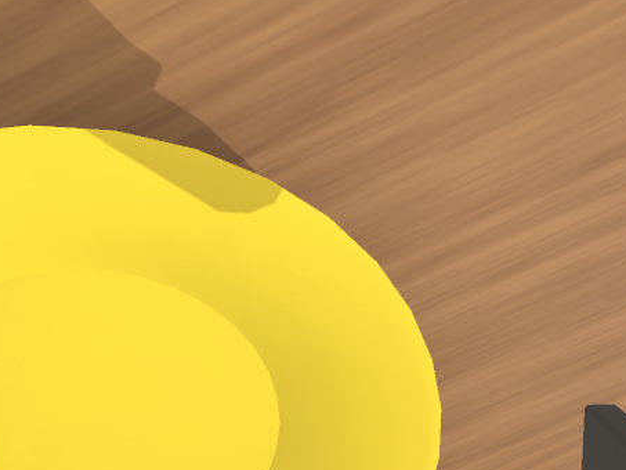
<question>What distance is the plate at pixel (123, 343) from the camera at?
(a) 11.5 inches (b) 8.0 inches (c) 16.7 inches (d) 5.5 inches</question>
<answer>d</answer>
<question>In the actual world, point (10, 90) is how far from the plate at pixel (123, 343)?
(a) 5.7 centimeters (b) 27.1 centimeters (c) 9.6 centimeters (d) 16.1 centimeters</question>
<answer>a</answer>
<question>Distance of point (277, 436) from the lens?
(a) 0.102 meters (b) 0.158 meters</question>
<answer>b</answer>
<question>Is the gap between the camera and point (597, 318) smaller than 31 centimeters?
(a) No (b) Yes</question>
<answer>b</answer>
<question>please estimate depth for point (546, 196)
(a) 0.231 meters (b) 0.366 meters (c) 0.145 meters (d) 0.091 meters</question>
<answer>c</answer>
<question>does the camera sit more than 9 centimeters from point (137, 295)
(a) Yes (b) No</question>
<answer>a</answer>
